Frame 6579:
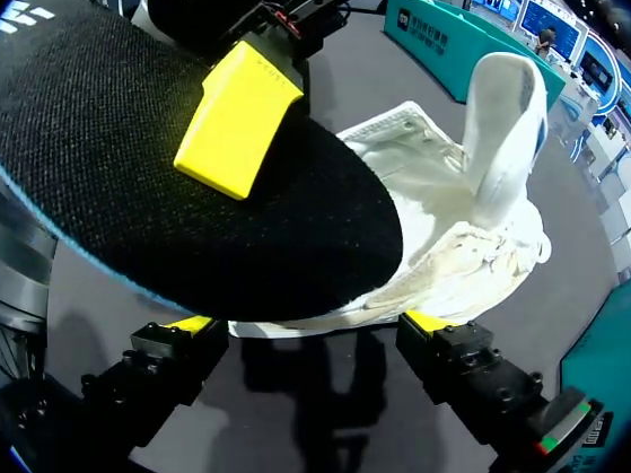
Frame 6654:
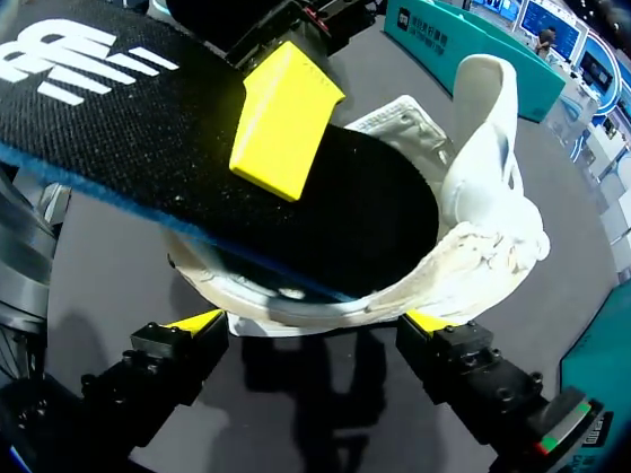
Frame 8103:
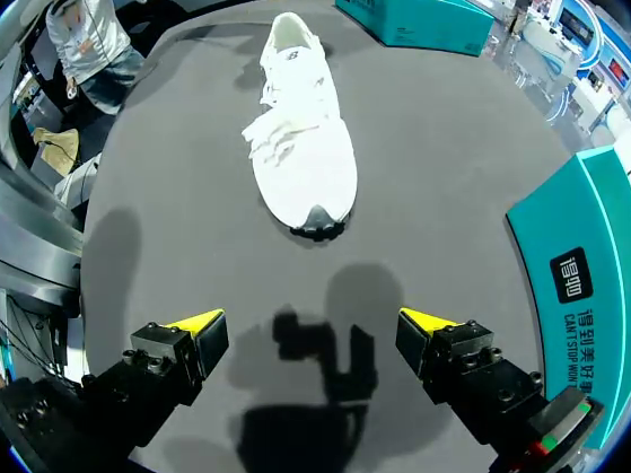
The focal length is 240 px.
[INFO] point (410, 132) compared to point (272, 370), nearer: Point (272, 370).
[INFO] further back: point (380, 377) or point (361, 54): Point (361, 54).
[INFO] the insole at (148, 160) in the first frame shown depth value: 1.7 inches.
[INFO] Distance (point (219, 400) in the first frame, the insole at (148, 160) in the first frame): 6.8 inches.
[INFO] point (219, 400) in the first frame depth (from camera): 5.4 inches.
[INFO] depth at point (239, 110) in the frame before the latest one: 2.1 inches.
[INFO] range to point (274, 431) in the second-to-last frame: 5.1 inches.
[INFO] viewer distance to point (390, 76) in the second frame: 12.5 inches.
